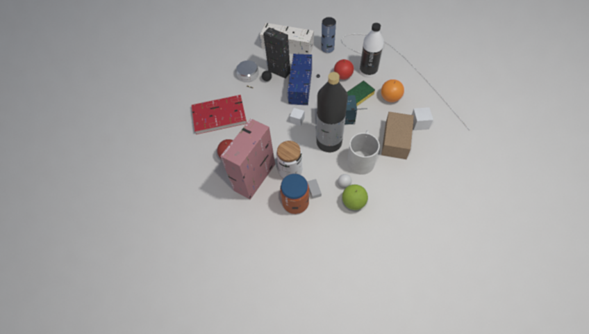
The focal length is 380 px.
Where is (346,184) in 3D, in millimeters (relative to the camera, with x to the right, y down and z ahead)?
(159, 52, 1164)

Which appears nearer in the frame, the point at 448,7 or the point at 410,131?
the point at 410,131

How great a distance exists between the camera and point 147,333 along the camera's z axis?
998mm

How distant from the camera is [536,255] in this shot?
1.061 metres

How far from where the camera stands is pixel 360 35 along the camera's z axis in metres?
1.550

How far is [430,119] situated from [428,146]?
0.090 metres

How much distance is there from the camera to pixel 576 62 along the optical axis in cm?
142.4

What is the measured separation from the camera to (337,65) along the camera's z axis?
4.550 feet

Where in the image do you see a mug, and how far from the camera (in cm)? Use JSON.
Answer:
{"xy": [364, 149], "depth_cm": 124.3}

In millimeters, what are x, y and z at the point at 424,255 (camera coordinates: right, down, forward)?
(368, 250, 1075)

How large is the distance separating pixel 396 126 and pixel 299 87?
35.9cm

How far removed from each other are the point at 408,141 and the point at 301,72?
45.5cm

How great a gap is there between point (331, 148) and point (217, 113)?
0.430 meters

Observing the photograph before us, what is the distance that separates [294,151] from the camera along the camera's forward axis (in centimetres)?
112.6

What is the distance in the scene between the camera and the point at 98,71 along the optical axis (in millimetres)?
1505

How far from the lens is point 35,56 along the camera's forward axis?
61.62 inches

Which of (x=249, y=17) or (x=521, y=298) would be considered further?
(x=249, y=17)

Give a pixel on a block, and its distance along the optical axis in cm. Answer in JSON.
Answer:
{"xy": [297, 117], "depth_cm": 129.7}

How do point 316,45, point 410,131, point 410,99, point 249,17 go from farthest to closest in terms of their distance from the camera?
point 249,17, point 316,45, point 410,99, point 410,131

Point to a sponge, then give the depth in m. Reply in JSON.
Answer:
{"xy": [361, 92], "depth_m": 1.360}
